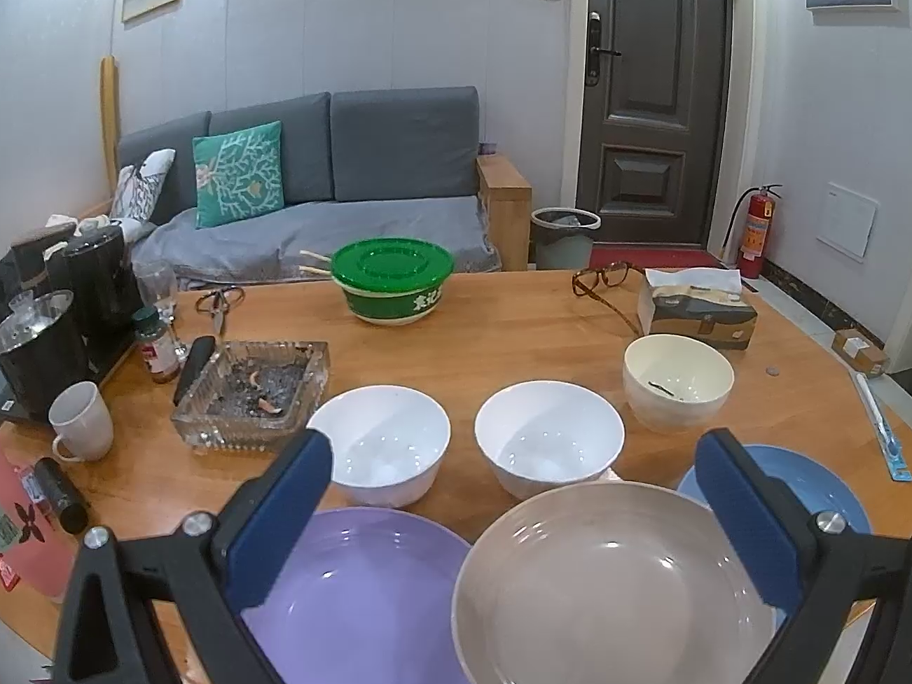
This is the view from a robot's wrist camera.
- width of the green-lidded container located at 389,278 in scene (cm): 14
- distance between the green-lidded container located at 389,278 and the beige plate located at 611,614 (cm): 46
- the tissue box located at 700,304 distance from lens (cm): 54
